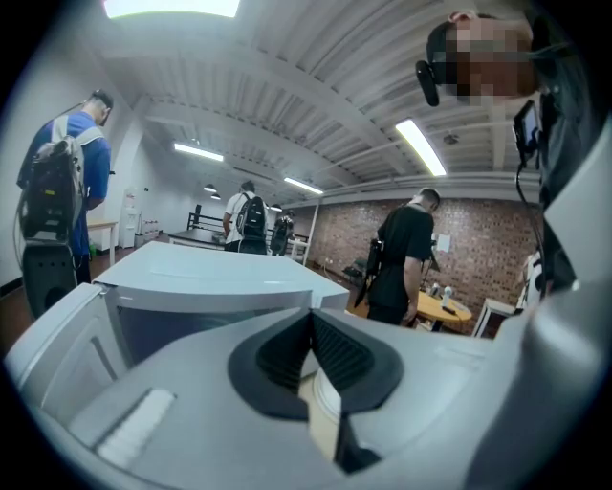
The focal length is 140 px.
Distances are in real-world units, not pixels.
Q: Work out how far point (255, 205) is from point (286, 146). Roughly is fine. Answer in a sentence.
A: I get 2.0 m.
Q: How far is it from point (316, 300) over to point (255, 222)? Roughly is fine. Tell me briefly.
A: ~1.1 m
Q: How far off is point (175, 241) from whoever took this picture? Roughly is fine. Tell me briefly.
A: 1.2 m, roughly.
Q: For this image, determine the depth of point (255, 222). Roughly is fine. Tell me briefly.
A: Roughly 1.2 m from the viewpoint.
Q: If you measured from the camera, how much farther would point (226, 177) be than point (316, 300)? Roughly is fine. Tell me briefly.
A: Estimated 3.9 m.
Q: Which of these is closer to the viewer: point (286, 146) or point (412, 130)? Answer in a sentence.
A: That would be point (412, 130).
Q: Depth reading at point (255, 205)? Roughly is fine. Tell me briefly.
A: Looks like 1.2 m.
